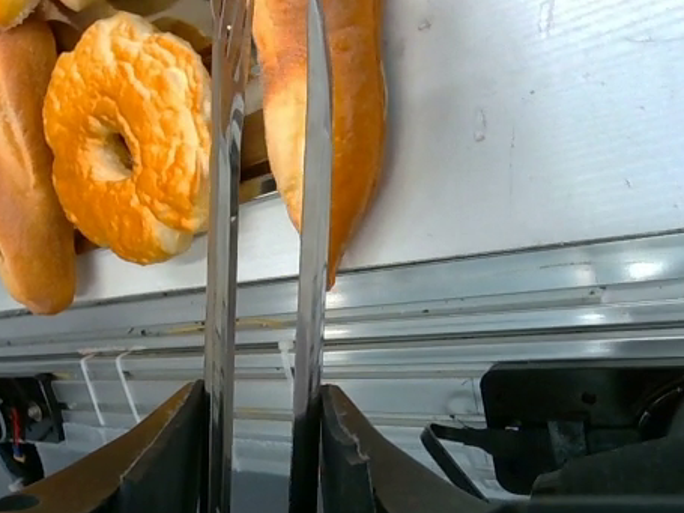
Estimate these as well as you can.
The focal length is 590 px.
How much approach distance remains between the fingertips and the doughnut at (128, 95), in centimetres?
21.9 centimetres
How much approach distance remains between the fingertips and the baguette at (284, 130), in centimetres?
15.3 centimetres
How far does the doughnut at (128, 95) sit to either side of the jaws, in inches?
Left 3.2 inches
